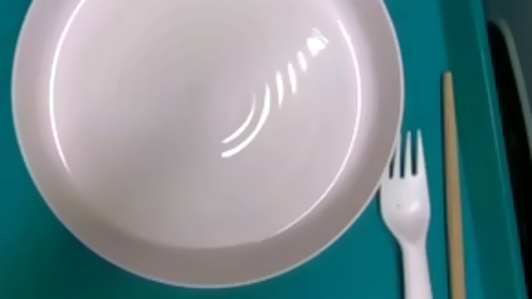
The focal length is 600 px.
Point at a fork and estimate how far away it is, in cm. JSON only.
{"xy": [417, 296], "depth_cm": 30.3}
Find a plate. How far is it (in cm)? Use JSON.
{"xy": [206, 83], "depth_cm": 29.7}
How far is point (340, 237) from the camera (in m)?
0.31
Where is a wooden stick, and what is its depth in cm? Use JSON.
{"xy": [454, 277], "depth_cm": 30.9}
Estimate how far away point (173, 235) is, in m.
0.30
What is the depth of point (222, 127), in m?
0.30
